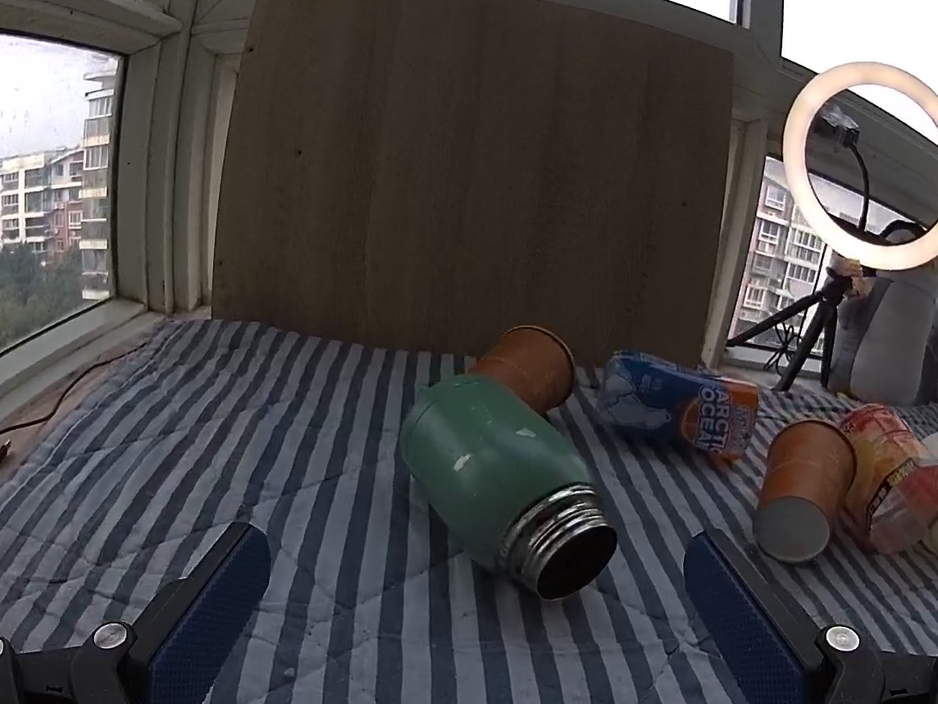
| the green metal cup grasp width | 7.0 cm |
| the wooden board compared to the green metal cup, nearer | the green metal cup |
